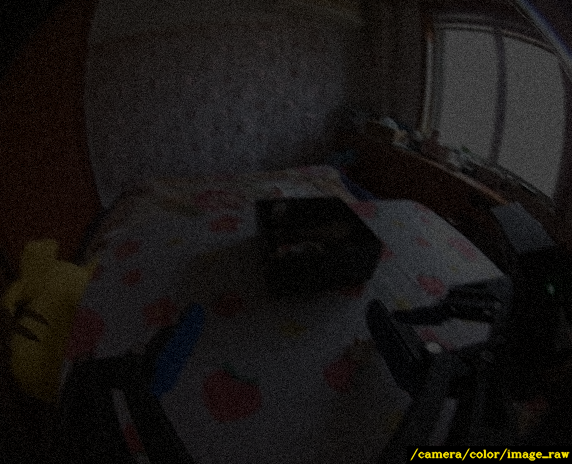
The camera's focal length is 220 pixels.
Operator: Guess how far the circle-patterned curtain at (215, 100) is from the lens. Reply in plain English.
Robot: Roughly 154.2 cm from the viewpoint.
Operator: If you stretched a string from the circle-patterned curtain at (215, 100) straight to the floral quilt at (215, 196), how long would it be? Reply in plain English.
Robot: roughly 113.5 cm
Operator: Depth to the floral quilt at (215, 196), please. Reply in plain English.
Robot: Its depth is about 106.4 cm.
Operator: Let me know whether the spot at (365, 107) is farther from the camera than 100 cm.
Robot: yes
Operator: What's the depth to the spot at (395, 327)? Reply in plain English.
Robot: That's 8.0 cm.
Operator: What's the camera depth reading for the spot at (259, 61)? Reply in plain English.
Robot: The depth is 144.1 cm.
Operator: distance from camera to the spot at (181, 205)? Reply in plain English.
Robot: Its depth is about 95.7 cm.
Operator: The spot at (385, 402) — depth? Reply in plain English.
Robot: It's 13.7 cm away.
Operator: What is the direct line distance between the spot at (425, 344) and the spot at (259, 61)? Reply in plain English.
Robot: They're about 215.5 cm apart.
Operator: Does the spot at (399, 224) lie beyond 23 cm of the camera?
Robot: yes
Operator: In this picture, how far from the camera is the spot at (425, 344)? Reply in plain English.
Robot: 6.6 cm.
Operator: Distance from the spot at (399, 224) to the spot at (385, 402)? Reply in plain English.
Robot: Roughly 32.8 cm.
